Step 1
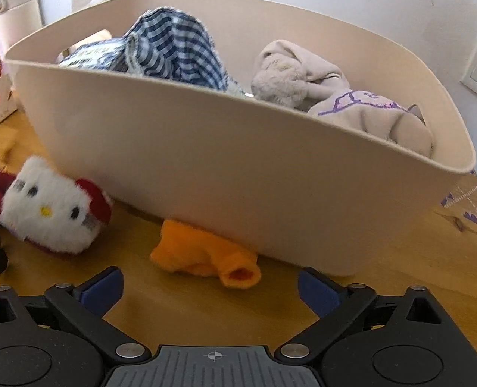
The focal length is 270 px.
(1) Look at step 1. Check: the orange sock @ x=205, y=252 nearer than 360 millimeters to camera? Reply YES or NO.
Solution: YES
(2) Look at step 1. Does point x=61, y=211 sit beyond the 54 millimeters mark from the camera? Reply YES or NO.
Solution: YES
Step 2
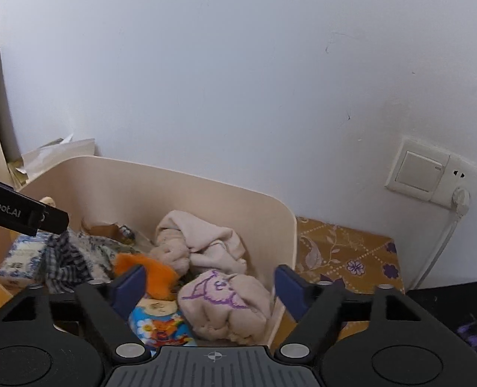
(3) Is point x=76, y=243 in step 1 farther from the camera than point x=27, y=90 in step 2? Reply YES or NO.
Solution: NO
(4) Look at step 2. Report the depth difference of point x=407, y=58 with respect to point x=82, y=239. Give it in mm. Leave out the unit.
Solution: 78
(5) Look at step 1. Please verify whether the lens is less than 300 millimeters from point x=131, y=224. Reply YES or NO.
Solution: YES
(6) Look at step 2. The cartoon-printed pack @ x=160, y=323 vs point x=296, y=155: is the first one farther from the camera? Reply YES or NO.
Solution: NO
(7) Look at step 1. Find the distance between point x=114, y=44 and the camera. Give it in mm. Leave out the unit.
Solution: 145
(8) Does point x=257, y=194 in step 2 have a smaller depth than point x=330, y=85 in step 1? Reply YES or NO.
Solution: NO
